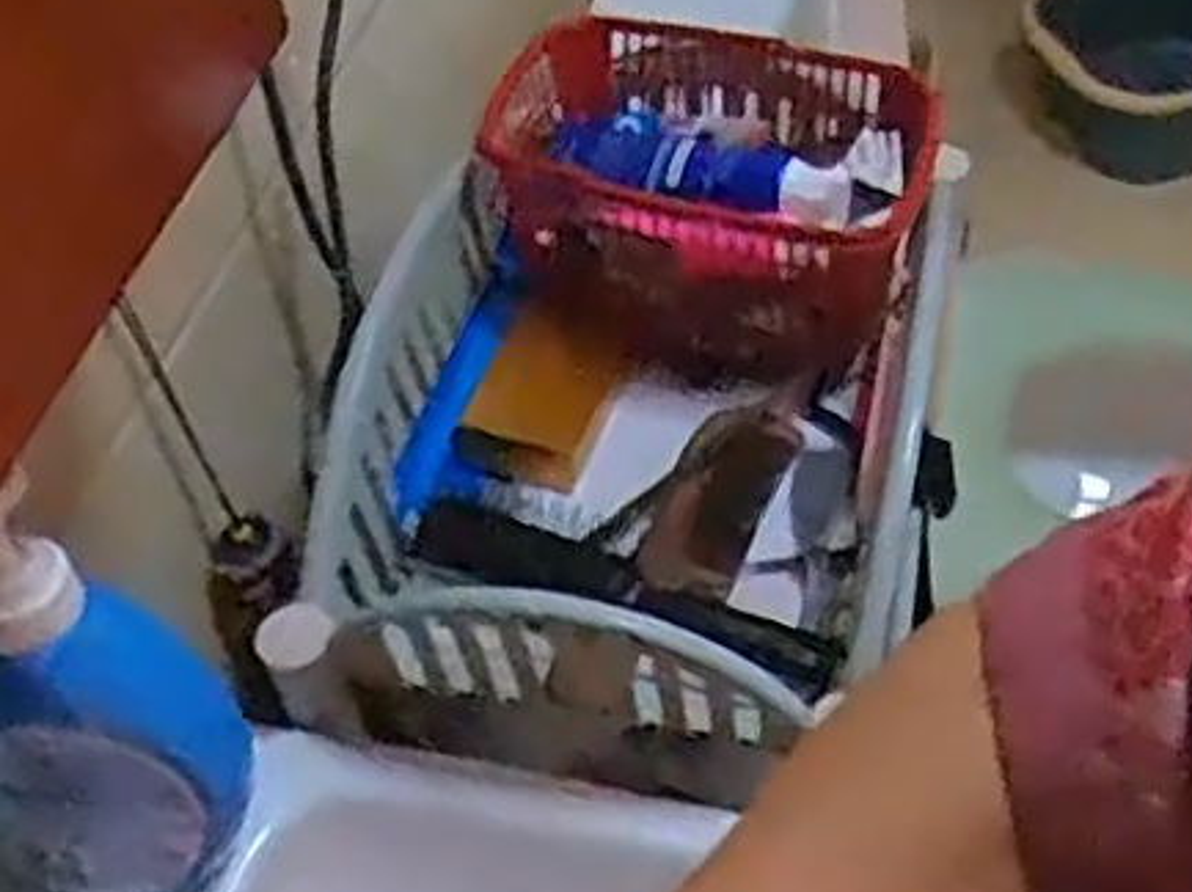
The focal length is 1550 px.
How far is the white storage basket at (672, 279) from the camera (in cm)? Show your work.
Edges: (698, 27), (547, 776)
True span ≈ 34.9 cm
Span in the image = √((698 − 547)² + (776 − 27)²) = 764 px
Distance from the camera = focal length × true span / span in the image = 1550 × 34.9 / 764 = 70.8 cm
